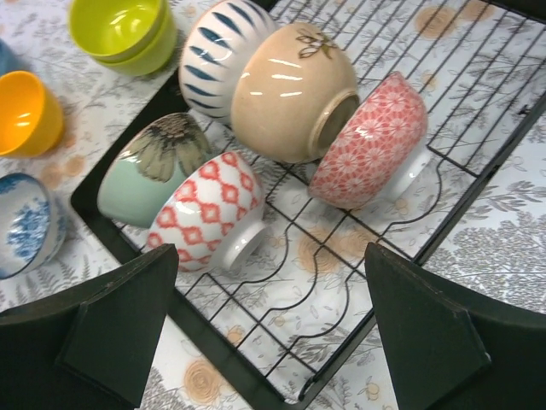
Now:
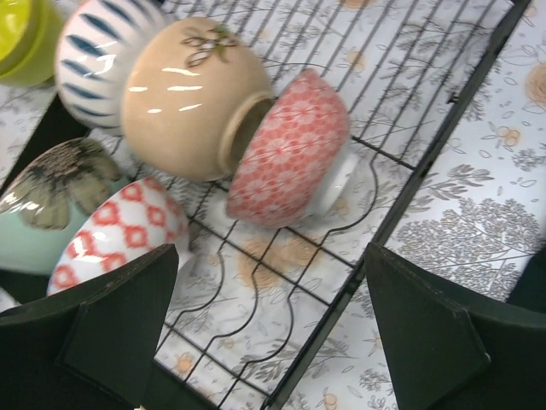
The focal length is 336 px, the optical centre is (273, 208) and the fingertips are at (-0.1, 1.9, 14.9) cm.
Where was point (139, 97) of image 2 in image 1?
[250, 81]
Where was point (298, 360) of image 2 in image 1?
[344, 346]
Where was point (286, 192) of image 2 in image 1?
[371, 167]
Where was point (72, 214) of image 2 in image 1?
[174, 171]
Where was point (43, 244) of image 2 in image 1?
[147, 193]
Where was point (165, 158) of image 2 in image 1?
[261, 134]
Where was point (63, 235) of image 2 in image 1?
[165, 187]
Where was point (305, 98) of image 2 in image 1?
[397, 91]
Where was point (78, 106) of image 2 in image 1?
[191, 85]
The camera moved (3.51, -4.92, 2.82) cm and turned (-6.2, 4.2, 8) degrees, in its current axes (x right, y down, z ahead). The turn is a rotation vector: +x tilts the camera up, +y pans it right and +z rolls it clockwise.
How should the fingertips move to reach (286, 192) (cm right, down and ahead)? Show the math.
In image 1: (371, 167)
Lens distortion: small
Corrected for the turn = (371, 167) rotated by (6.2, -4.2, -8) degrees = (337, 119)
Parallax in y = 119 − 192 = -73 px
Pixels from centre = 119 − 208 = -89 px
Depth = (focal length × move down − pixels from centre × move ahead) / parallax = (336 × (-4.92) − (-89) × 2.82) / (-73) = (-1653.12 − (-250.98)) / (-73) = -1402.14 / (-73) = 19.2 cm
Right of the camera = (x − centre x) × depth / focal length = (286 − 273) × 19.2 / 336 = 0.7 cm
Down from the camera = (y − centre y) × depth / focal length = (192 − 208) × 19.2 / 336 = -0.9 cm
Offset = (right, down, depth) − fingertips = (0.7, -0.9, 19.2) − (-0.1, 1.9, 14.9) = (0.8, -2.8, 4.3) cm
Between the fingers? no
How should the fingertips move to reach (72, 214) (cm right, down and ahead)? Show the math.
In image 1: (174, 171)
Lens distortion: small
Corrected for the turn = (174, 171) rotated by (6.2, -4.2, -8) degrees = (138, 149)
Parallax in x = 138 − 72 = 66 px
Pixels from centre = 138 − 273 = -135 px
Depth = (focal length × move right − pixels from centre × move ahead) / parallax = (336 × 3.51 − (-135) × 2.82) / 66 = (1179.36 − (-380.7)) / 66 = 1560.06 / 66 = 23.6 cm
Right of the camera ≈ -14.3 cm
Down from the camera ≈ 0.4 cm
Offset = (right, down, depth) − fingertips = (-14.3, 0.4, 23.6) − (-0.1, 1.9, 14.9) = (-14.2, -1.5, 8.7) cm
Between the fingers? no
